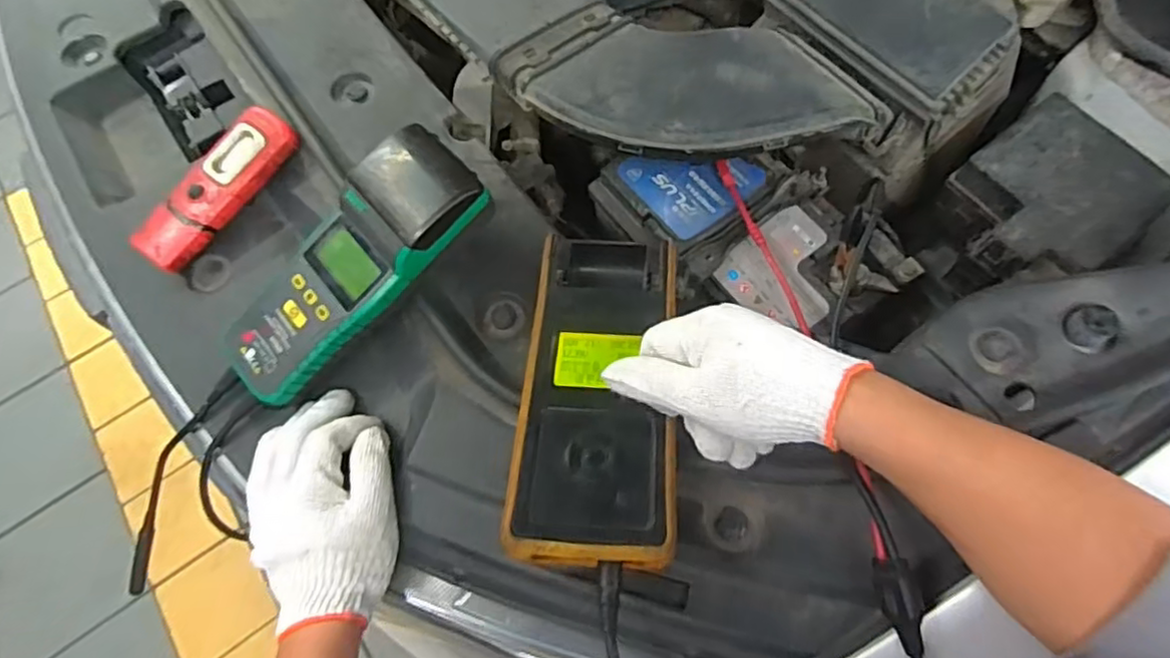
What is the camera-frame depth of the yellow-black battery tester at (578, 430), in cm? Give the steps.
Opposite edges: (606, 242), (587, 568)
Physical size across the line of sight ≈ 22.7 cm
Size in pixels = √((606 - 587)² + (568 - 242)²) = 327 px
Focal length ≈ 670 px
Depth = focal length · physical size / size in pixels = 670 · 22.7 / 327 = 46.5 cm
